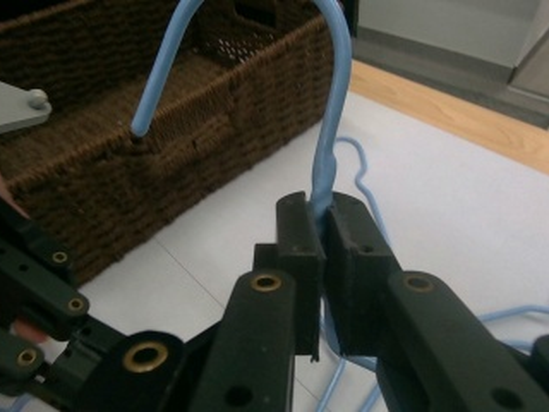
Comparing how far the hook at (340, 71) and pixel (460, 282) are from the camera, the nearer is the hook at (340, 71).
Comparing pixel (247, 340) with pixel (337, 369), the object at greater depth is pixel (337, 369).
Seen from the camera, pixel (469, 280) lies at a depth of 11.2 inches.
